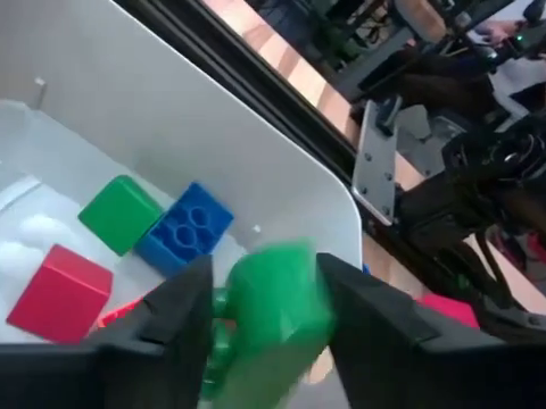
camera to the red block at 61,292 distance pls
Answer in a sentence.
Its depth is about 0.149 meters.

Tell me the along-axis distance from the gripper's tips to the blue block at 188,227. Tell me briefly.
Roughly 0.082 meters ahead of the tips.

The red block at 61,292 — how much sideways and how much up or down to line up? Answer in a sentence.
That's 0.078 meters left and 0.028 meters down.

Find the depth of the green block at 273,306. Answer in a sentence.
It's roughly 0.091 meters from the lens.

Sideways move to line up with the blue block at 188,227, please. Tell me briefly.
About 0.032 meters left, I think.

